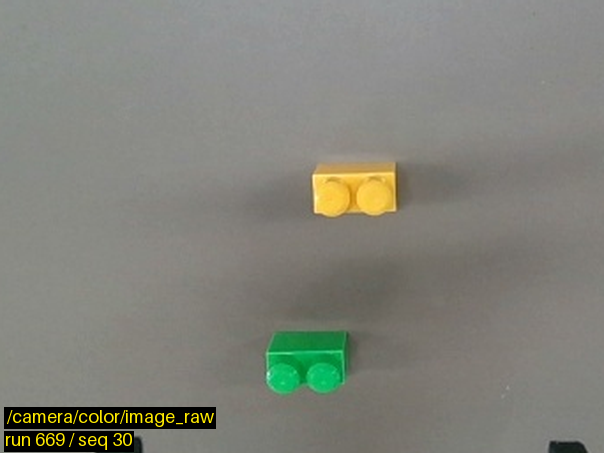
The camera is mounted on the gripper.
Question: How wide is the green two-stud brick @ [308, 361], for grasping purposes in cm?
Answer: Looks like 6.5cm.

